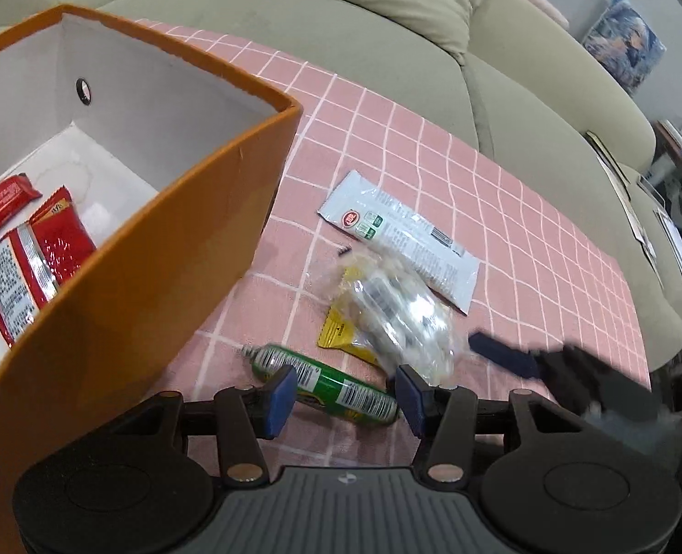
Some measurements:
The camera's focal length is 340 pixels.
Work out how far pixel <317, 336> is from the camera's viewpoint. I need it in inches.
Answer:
Approximately 7.8 inches.
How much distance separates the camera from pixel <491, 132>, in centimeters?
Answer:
Approximately 48.0 centimeters.
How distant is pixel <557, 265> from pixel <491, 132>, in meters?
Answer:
Approximately 0.254 meters.
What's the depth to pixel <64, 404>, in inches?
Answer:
Approximately 2.7 inches.
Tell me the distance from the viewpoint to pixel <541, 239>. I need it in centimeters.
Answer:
Approximately 36.3 centimeters.
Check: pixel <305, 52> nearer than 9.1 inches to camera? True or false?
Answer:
False.
